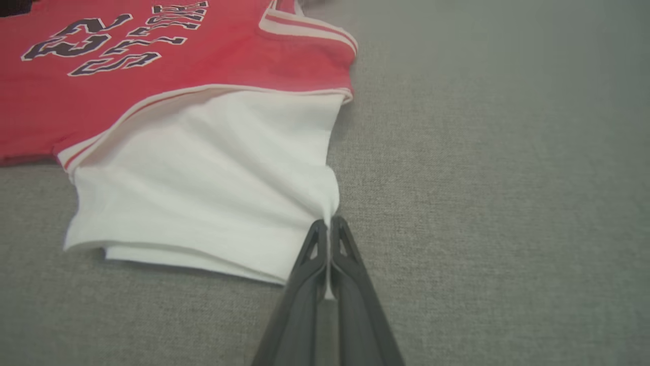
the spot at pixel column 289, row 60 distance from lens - 6 inches
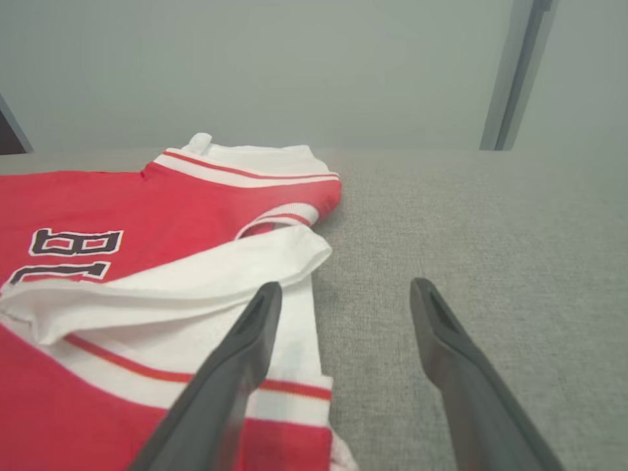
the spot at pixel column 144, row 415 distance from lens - 4 inches
